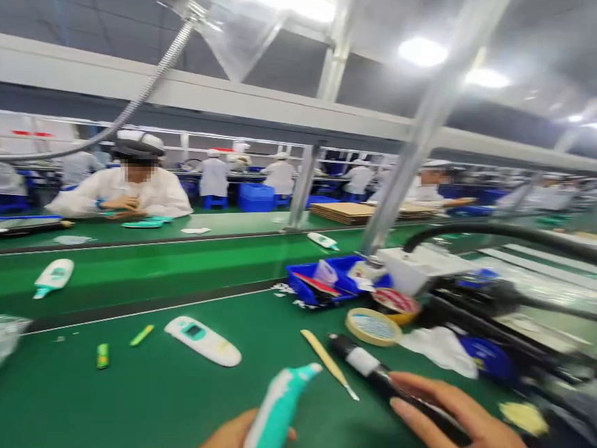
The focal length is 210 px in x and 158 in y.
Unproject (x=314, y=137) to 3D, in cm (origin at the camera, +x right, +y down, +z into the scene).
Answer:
(4.1, -35.7, 69.6)

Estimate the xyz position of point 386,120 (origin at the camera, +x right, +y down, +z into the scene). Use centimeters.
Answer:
(16.4, -27.3, 48.1)

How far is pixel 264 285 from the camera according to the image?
494 mm

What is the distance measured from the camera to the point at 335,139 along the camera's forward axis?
2.432 feet

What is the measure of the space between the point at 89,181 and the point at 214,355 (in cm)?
98.1

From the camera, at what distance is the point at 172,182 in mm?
904

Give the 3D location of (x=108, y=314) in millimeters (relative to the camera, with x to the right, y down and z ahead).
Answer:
(-335, 216, 307)

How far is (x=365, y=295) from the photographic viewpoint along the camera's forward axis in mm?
538

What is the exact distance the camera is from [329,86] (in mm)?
681

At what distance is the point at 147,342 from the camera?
0.273 meters

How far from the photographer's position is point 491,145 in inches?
25.96

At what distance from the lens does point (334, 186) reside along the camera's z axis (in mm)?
5365

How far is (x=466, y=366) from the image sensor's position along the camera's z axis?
39.6 centimetres
